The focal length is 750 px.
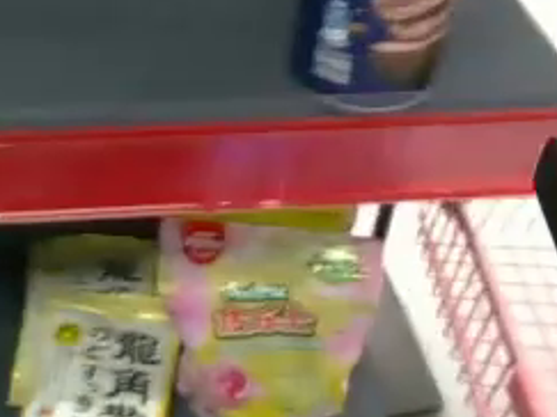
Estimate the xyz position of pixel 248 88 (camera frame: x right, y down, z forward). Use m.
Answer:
(-0.013, -0.051, 0.325)

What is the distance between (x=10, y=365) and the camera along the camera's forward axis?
27.07 inches

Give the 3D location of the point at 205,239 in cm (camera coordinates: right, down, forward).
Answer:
(-5.5, 2.3, 56.0)

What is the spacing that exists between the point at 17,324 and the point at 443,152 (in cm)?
51.7

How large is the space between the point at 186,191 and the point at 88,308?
0.422 m

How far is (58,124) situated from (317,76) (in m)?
0.109

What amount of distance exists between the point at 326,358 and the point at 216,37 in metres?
0.339

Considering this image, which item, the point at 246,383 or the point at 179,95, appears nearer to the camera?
the point at 179,95

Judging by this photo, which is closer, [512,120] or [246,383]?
[512,120]

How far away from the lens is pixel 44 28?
0.357m

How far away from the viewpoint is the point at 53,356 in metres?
0.672

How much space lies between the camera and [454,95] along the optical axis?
332mm

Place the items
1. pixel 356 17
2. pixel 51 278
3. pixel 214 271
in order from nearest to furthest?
1. pixel 356 17
2. pixel 214 271
3. pixel 51 278

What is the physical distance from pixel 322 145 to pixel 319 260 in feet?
0.838

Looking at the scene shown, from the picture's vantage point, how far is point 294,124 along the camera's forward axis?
0.320 m

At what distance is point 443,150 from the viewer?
0.339m

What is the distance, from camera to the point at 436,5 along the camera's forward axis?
0.972ft

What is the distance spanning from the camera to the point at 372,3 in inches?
11.30

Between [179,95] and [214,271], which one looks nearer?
[179,95]

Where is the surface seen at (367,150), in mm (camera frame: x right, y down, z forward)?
(37, -25, 332)

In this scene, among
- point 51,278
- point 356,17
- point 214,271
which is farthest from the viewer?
point 51,278

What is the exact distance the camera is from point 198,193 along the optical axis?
12.74 inches

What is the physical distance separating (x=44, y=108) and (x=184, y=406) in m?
0.433
